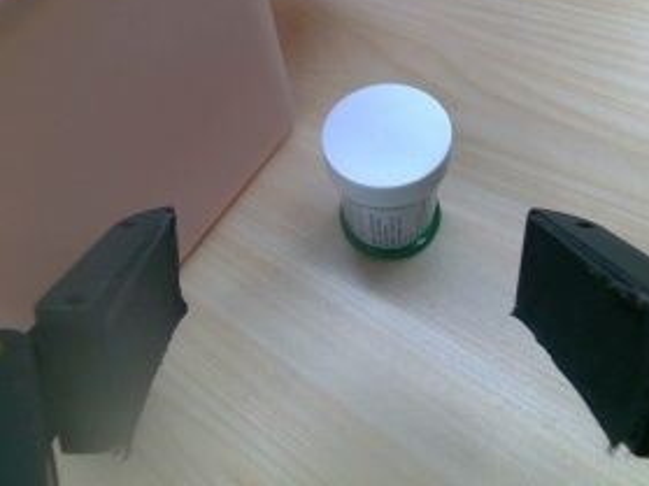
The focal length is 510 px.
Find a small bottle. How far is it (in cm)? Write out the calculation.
Pixel: (389, 126)
Edges: (329, 172), (445, 172)
Apparent span = 445 - 329 = 116 px
Real span: about 3.5 cm
Depth = focal length * real span / apparent span = 510 * 3.5 / 116 = 15.4 cm
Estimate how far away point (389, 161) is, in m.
0.15
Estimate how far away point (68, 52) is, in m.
0.12
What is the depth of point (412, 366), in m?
0.17
